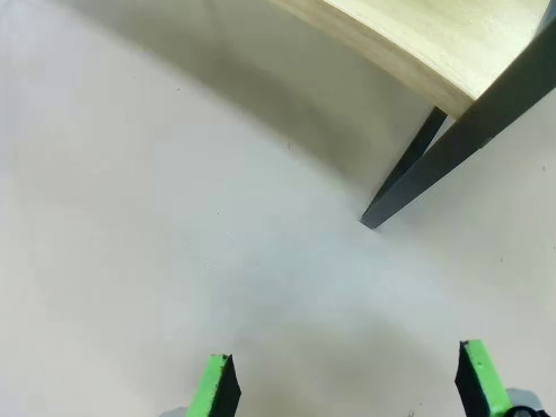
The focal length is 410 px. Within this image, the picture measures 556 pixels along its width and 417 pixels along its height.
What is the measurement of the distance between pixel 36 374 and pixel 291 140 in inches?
9.11

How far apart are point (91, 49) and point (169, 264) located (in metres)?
0.18

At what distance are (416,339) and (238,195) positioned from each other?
14.2cm

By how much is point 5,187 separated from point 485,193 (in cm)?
33.9

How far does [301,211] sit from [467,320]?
0.418ft

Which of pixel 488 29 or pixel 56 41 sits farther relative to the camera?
pixel 56 41

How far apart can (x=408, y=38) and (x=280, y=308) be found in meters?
0.17

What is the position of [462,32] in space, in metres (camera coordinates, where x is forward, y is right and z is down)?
(0.104, 0.053, -0.053)

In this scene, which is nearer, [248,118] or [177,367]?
[177,367]

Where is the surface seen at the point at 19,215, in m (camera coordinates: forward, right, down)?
(0.249, -0.181, 0.002)

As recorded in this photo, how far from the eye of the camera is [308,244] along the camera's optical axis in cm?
24.6

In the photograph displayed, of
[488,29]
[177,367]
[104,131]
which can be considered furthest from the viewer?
[104,131]

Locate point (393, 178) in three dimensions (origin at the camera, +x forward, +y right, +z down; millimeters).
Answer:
(252, 72, -20)

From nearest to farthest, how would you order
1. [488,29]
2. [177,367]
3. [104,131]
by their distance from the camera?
1. [488,29]
2. [177,367]
3. [104,131]

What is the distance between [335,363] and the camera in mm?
230

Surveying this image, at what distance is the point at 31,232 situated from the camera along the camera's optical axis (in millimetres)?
246

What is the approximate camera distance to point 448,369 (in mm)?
228

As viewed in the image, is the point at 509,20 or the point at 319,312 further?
the point at 319,312

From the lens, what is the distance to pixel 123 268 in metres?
0.24

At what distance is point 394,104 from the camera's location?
0.27 m

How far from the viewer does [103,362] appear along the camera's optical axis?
22.9 centimetres

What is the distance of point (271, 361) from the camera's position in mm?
231

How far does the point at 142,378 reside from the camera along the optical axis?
22.7 centimetres
